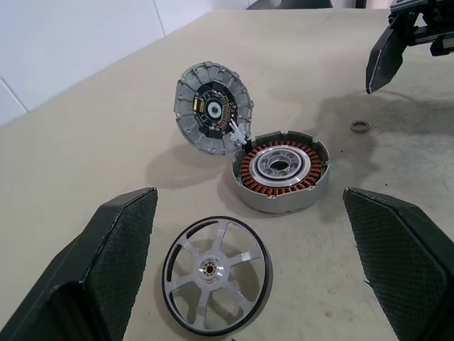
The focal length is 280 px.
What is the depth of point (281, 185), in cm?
24.6
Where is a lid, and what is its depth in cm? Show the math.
Location: (213, 103)
Endpoints: (208, 153), (217, 64)
Span in pixels = √((217 − 208)² + (153 − 64)²) = 89 px
Real span ≈ 8.3 cm
Depth = focal length × real span / span in pixels = 280 × 8.3 / 89 = 26.1 cm
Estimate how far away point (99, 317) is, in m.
0.062
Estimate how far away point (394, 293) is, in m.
0.073
